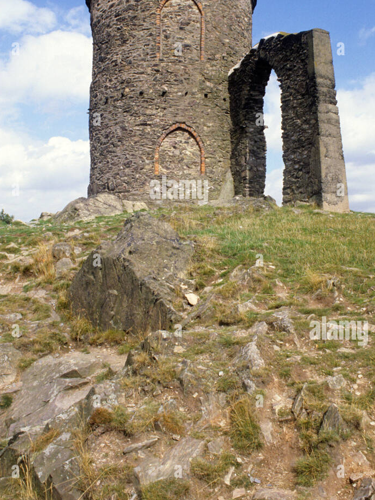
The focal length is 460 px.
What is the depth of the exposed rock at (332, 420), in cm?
455.1
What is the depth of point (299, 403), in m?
4.887
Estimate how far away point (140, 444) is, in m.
4.789
